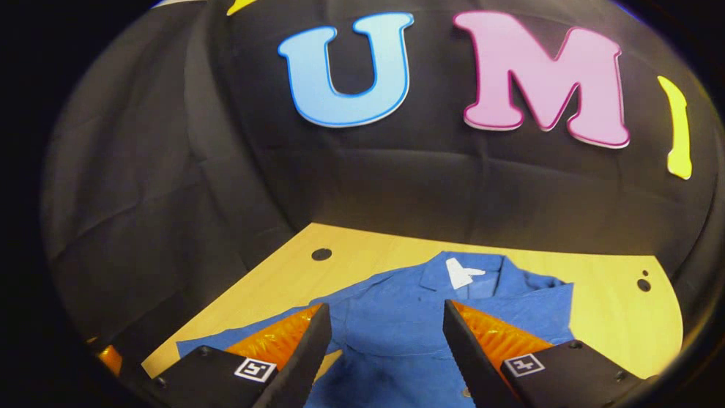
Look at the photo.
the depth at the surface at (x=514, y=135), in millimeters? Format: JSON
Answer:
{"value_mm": 367}
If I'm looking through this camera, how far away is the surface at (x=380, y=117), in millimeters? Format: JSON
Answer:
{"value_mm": 467}
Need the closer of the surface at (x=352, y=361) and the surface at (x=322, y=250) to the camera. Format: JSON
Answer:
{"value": "surface at (x=352, y=361)"}
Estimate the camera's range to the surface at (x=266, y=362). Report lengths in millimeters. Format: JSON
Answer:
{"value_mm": 69}
